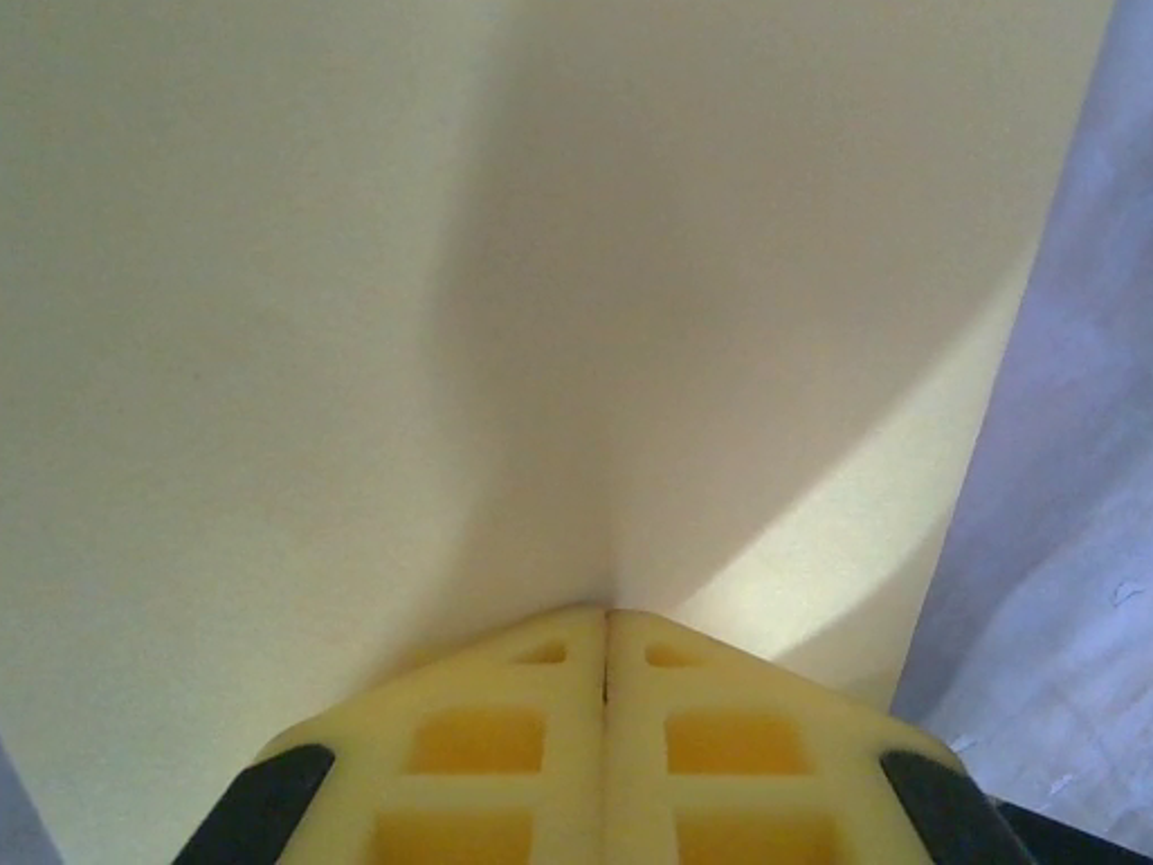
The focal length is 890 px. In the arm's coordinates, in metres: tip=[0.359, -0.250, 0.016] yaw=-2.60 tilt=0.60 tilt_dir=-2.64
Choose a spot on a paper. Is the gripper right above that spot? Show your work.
Paper: pixel (392, 286)
Spot straight below the gripper: (602, 651)
Gap right in the image ≈ -0.019 m
Gap up in the image ≈ 0.048 m
Image right, in the arm's axes = (cos(yaw), sin(yaw)) = (cos(-2.60), sin(-2.60)) = (-0.857, -0.516)
Image up, in the arm's axes = (-sin(yaw), cos(yaw)) = (0.516, -0.857)
Move = gap right * image right + gap up * image up = -0.019 * (-0.857, -0.516) + 0.048 * (0.516, -0.857) = (0.041, -0.031) m
Target = tip + move = (0.359, -0.250) + (0.041, -0.031) = (0.400, -0.281) m
Length of the move = sqrt(0.041^2 + (-0.031)^2) = 0.051 m
Lined up (within 0.02 m)? 0.051 >= 0.02, so no
